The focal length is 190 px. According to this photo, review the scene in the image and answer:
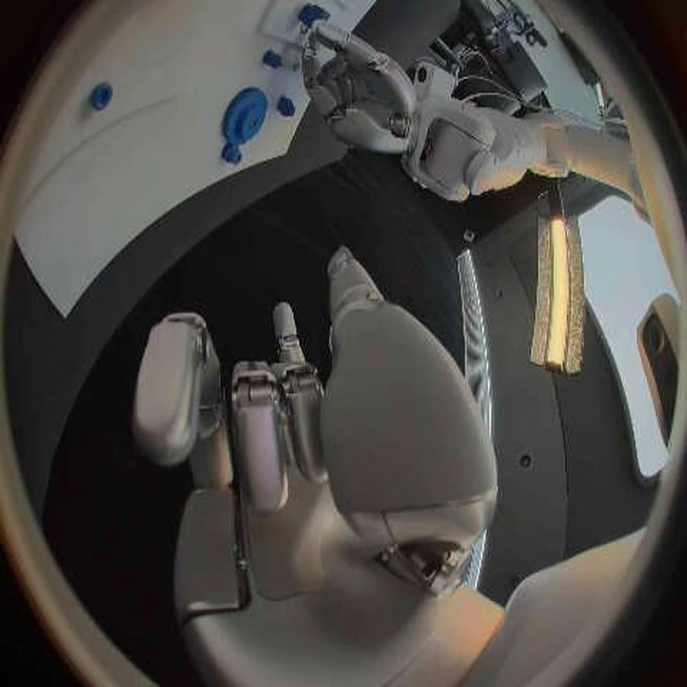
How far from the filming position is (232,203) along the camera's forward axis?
0.286 m

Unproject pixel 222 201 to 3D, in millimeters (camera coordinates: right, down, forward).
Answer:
(-189, -188, 253)

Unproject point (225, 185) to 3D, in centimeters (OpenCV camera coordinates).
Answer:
(-17.4, -19.6, 23.2)

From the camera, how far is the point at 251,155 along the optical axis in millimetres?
223

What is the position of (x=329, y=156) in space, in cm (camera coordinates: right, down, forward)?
(-2.6, -49.4, 52.7)

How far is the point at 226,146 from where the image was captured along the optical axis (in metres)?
0.166

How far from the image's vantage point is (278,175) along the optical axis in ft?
1.178

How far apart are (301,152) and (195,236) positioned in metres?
0.285

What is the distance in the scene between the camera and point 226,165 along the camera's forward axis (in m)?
0.194

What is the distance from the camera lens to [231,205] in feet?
0.936

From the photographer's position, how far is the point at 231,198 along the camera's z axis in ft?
0.885

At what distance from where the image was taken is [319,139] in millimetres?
379

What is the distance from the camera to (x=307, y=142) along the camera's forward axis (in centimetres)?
34.3
